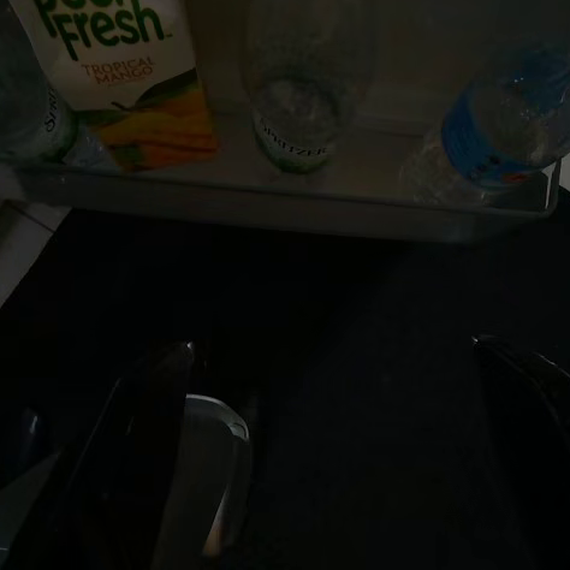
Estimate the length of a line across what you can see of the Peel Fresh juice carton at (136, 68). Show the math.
Actual size ≈ 6.2 cm
Endpoints: (56, 88), (192, 55)
Apparent size = √((192 − 56)² + (88 − 55)²) = 140 px
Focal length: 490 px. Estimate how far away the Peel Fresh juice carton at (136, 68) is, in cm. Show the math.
Distance = focal length × actual size / apparent size = 490 × 6.2 / 140 = 21.7 cm
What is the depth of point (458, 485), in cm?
59.7
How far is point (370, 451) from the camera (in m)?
0.594
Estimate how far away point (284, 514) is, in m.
0.568
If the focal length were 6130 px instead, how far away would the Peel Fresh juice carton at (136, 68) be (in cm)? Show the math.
Distance = focal length × actual size / apparent size = 6130 × 6.2 / 140 = 271.5 cm
